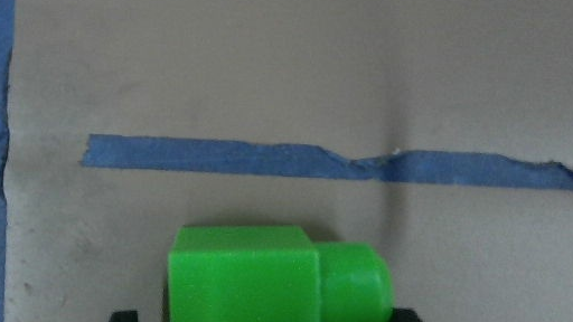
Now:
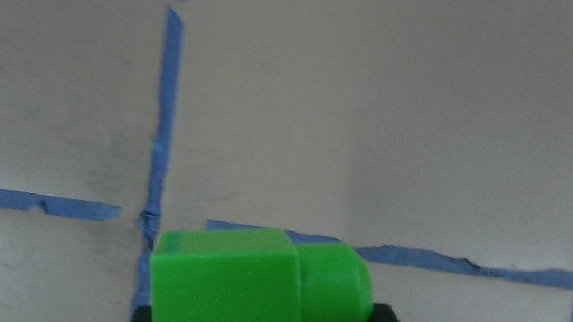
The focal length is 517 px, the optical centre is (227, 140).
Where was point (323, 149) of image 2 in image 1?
out of view
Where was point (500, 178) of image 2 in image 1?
out of view
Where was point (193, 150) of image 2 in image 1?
[53, 14]
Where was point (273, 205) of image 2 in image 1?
[204, 98]
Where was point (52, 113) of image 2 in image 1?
out of view
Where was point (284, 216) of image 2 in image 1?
[226, 116]
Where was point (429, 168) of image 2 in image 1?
[475, 8]
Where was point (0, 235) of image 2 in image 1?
out of view
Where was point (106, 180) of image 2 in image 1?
out of view
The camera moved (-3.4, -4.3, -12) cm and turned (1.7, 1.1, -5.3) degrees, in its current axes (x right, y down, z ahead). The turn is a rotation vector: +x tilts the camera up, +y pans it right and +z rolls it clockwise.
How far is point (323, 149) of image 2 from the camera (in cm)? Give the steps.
Same point in image 1: out of view, so can't triangulate
Estimated depth ≈ 27.9 cm
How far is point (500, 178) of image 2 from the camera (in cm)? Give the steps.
Same point in image 1: out of view, so can't triangulate
Estimated depth ≈ 28.1 cm
